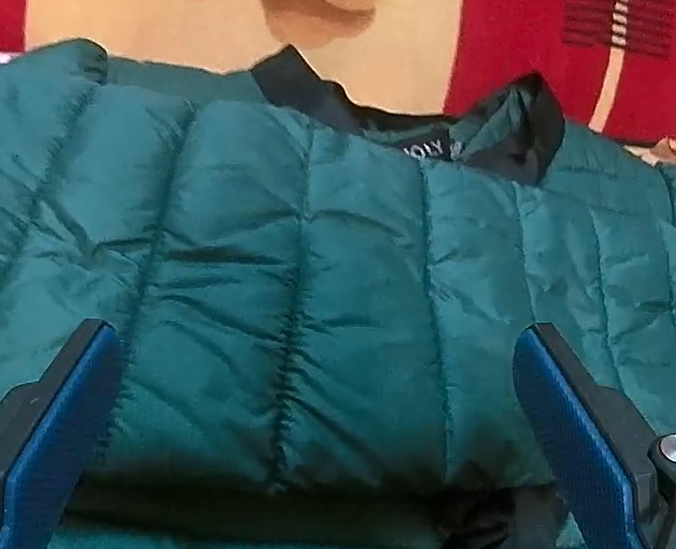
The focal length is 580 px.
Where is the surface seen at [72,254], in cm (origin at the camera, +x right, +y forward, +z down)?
(-8.6, 17.4, -0.5)

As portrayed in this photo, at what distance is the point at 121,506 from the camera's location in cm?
15.2

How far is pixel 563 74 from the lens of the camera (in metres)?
0.348

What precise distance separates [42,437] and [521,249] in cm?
20.8

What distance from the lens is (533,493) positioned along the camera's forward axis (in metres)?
0.189

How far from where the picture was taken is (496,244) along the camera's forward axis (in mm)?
235

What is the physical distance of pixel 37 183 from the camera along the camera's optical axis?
183 millimetres

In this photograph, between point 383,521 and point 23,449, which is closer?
point 23,449

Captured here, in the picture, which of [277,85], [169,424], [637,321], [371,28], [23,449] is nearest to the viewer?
[23,449]

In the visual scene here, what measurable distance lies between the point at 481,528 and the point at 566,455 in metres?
0.104

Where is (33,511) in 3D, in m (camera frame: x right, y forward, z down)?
(-0.043, 0.071, 0.036)

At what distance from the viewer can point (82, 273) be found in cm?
17.2

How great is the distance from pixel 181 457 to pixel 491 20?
305mm

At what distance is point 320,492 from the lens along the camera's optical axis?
0.162m

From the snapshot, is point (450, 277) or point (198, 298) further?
point (450, 277)

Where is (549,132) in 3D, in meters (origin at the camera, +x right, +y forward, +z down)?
(0.122, 0.309, -0.078)

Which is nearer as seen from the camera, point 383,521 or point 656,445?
point 656,445

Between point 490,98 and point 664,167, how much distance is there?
0.415 ft

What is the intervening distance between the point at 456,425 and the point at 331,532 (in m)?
0.051

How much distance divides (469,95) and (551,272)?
0.153 m

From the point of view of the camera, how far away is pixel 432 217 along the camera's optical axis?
0.232 m

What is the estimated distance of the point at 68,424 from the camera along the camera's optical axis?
0.087 metres

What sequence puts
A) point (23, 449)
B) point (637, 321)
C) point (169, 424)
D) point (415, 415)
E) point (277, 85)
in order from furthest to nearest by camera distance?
point (277, 85) → point (637, 321) → point (415, 415) → point (169, 424) → point (23, 449)
